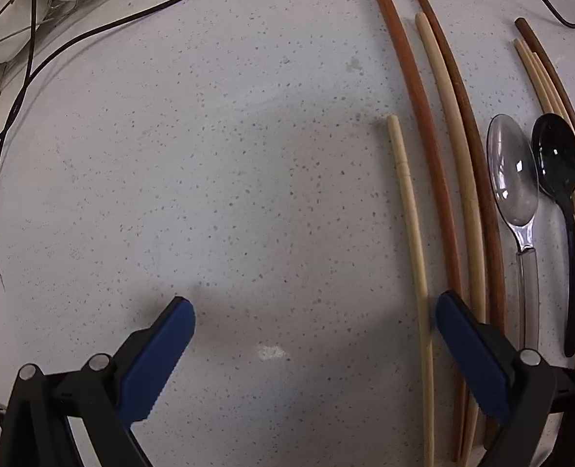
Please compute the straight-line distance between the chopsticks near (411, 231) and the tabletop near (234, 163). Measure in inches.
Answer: 3.1 in
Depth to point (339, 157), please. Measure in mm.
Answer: That's 120 mm.
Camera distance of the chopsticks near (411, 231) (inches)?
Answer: The camera is 4.4 in from the chopsticks near (411, 231).
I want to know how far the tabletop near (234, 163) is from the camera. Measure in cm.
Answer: Roughly 12.6 cm from the viewpoint.
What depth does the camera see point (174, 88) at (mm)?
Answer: 133 mm, roughly.
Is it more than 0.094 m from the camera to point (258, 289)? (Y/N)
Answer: Y
